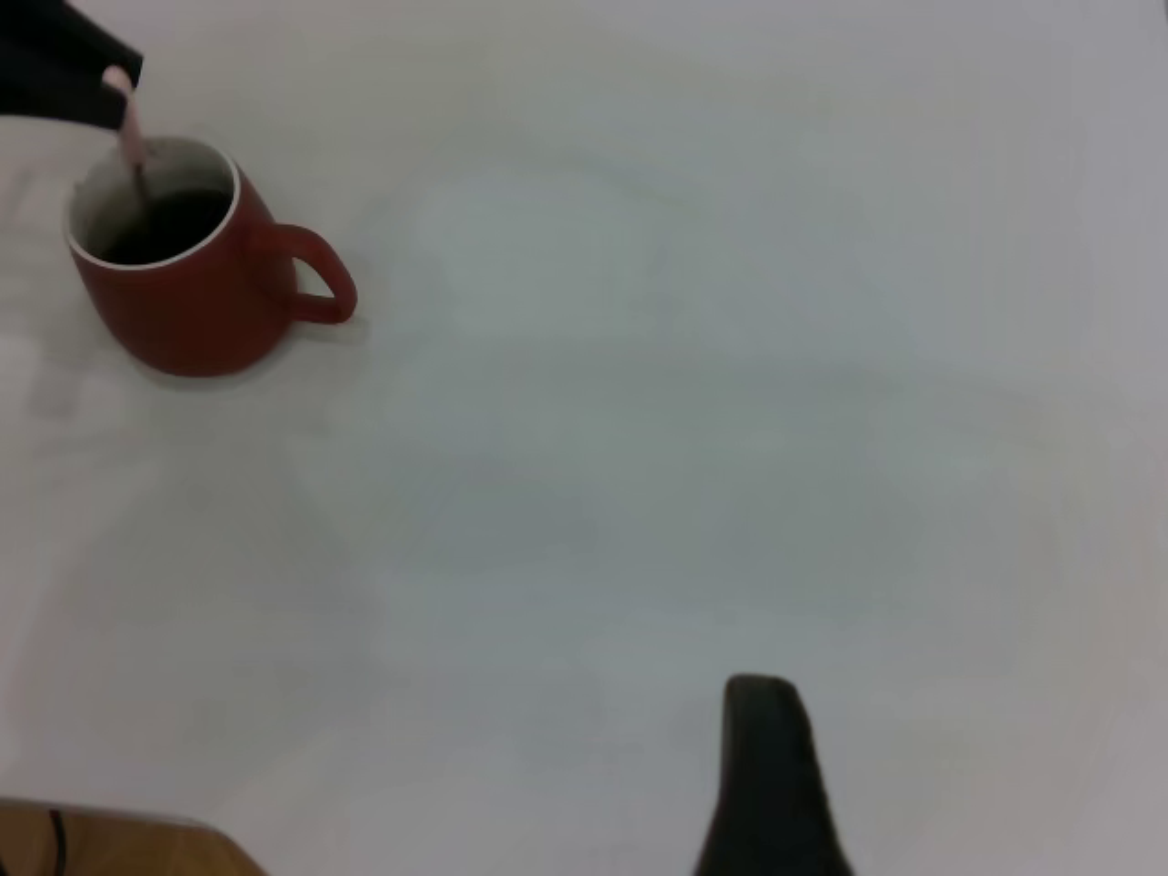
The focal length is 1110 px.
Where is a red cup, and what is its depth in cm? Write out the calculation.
Location: (205, 311)
Opposite edges: (94, 300), (271, 216)
Size in pixels = √((271 - 94)² + (300 - 216)²) = 196 px
Real size ≈ 8.9 cm
Depth = focal length · real size / size in pixels = 1110 · 8.9 / 196 = 50.4 cm
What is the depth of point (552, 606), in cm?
50.6
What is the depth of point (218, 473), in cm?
54.1
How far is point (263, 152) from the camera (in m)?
0.641
